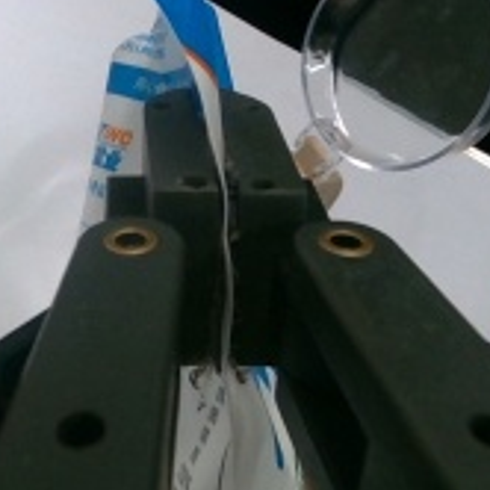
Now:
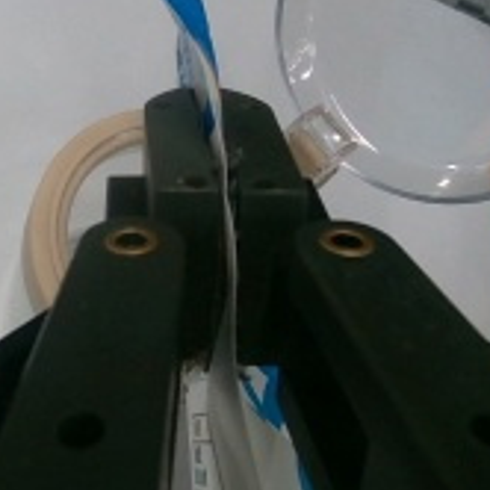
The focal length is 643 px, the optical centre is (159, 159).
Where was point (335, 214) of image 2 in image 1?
hidden
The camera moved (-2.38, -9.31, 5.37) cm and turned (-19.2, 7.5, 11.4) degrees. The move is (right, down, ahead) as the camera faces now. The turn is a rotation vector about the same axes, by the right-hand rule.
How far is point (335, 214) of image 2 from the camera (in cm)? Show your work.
Same point in image 1: hidden, so can't triangulate
Depth ≈ 30.1 cm
